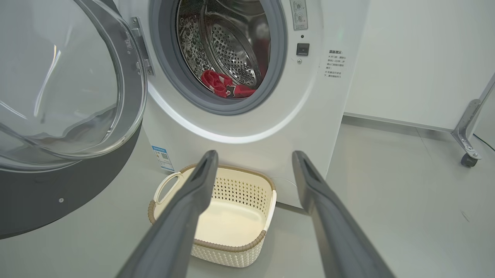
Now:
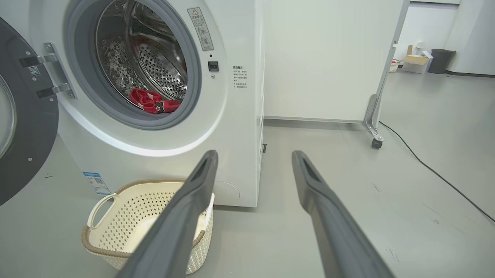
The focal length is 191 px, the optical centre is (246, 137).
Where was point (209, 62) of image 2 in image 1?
[299, 44]
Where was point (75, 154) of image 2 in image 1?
[147, 129]
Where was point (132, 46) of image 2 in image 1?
[205, 25]
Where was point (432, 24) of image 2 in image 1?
out of view
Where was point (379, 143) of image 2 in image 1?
[474, 160]
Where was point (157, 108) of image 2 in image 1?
[228, 92]
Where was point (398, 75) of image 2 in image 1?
out of view
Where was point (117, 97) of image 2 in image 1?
[191, 78]
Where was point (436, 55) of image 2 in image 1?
out of view
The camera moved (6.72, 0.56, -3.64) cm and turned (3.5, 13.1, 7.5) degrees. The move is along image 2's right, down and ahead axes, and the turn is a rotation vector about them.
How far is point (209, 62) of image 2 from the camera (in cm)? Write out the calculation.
Match in image 1: (299, 44)
Lens distortion: small
Corrected for the turn = (299, 44) rotated by (-3.5, -13.1, -7.5) degrees = (242, 57)
Shift in x = 242 - 209 = 33 px
Pixels from centre = 242 - 246 = -4 px
Depth = (focal length × move right - pixels from centre × move ahead) / shift = (191 × 6.72 - (-4) × (-3.64)) / 33 = (1283.52 - 14.56) / 33 = 1268.96 / 33 = 38.5 cm
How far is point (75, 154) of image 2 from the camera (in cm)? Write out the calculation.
Match in image 1: (147, 129)
Lens distortion: too large to triangulate
Depth ≈ 53.4 cm
